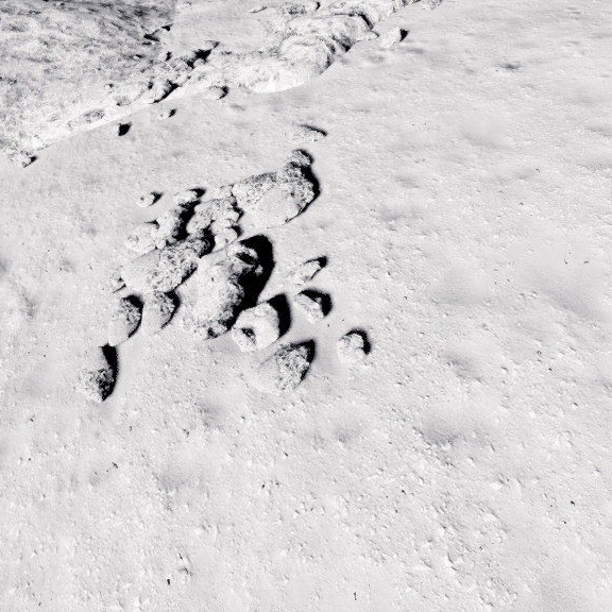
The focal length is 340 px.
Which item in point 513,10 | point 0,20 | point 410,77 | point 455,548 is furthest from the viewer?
point 0,20

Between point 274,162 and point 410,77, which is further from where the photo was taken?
point 410,77

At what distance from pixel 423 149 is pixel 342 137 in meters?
2.18

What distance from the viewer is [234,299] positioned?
6449 millimetres

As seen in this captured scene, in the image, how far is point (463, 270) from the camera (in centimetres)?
603

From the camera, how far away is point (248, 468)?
17.7 feet

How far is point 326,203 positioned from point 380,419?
15.8 feet

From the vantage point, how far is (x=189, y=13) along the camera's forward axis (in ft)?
59.1

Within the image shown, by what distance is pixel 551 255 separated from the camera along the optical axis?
5.73 meters

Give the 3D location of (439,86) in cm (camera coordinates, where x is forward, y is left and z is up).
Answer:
(893, -366, 601)

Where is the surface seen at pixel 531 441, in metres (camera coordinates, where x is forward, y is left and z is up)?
(4.59, -3.09, -1.84)

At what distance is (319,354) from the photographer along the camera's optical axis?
596cm

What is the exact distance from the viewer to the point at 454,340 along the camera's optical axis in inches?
216

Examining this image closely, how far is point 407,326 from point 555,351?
86.4 inches

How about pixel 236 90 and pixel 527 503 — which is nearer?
pixel 527 503

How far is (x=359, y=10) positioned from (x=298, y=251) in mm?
11081

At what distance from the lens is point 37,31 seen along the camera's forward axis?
15044 mm

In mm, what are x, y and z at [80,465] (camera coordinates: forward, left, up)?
(6092, 3843, -2719)

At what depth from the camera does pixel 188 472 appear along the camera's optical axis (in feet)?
18.3

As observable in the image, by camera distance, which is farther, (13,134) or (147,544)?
(13,134)

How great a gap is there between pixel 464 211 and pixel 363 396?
420 cm

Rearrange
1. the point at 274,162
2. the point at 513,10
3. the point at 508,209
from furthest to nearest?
the point at 513,10, the point at 274,162, the point at 508,209

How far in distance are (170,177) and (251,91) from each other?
4.44 meters
